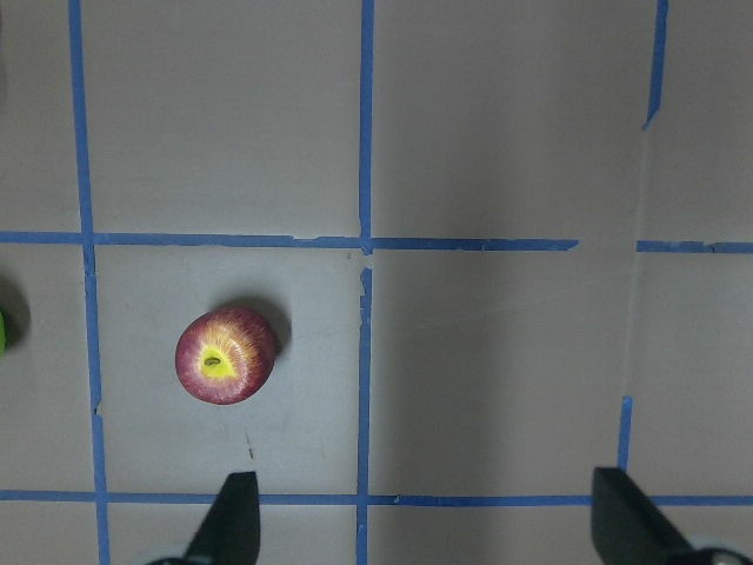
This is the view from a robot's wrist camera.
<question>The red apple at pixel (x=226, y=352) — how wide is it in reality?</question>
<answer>around 3.0 inches</answer>
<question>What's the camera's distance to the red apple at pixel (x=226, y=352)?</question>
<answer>around 16.6 inches</answer>
